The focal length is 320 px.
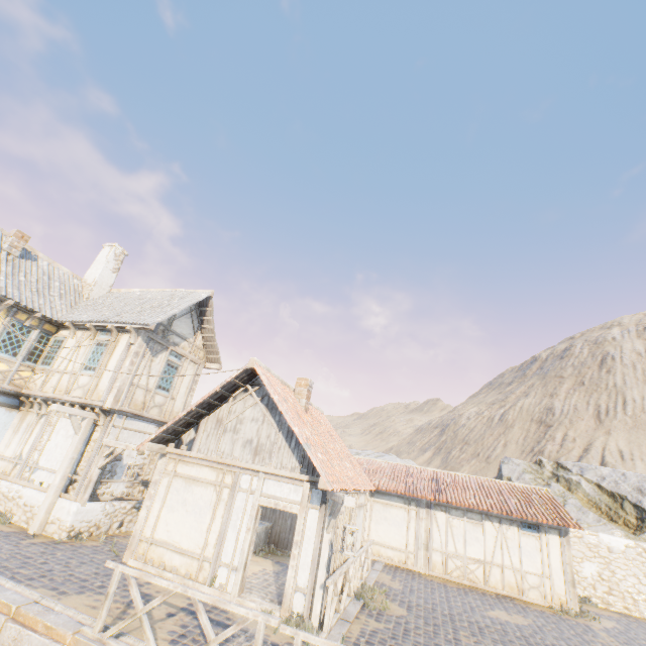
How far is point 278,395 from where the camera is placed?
9.44 metres

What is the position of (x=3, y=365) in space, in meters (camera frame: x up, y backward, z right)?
(-1.61, -12.15, -12.02)

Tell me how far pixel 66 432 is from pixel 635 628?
75.2 feet

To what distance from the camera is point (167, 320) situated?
45.4 feet

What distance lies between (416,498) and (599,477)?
15.1m

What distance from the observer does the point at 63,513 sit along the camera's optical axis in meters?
10.3

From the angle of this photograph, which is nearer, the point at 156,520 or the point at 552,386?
the point at 156,520

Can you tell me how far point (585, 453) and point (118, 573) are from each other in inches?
1999

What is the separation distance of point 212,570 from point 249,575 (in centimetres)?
220

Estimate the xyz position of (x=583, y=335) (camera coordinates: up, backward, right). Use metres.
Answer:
(-3.04, -77.88, 62.91)

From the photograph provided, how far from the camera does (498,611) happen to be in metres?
11.3

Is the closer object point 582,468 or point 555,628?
point 555,628

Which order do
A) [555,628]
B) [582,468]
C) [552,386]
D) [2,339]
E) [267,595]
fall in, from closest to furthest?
[267,595] < [555,628] < [2,339] < [582,468] < [552,386]

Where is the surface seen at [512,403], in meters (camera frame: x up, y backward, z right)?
(-15.81, -63.62, 37.28)

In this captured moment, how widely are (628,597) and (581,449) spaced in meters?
33.6

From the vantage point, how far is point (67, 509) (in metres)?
10.4

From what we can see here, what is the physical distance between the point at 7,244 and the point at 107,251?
4.42m

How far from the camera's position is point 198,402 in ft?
32.1

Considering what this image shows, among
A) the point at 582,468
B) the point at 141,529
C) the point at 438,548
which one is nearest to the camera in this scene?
the point at 141,529

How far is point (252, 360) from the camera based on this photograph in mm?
9898

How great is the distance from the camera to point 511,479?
24484 mm

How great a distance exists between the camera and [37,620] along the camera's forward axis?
5648 millimetres

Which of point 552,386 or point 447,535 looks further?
point 552,386
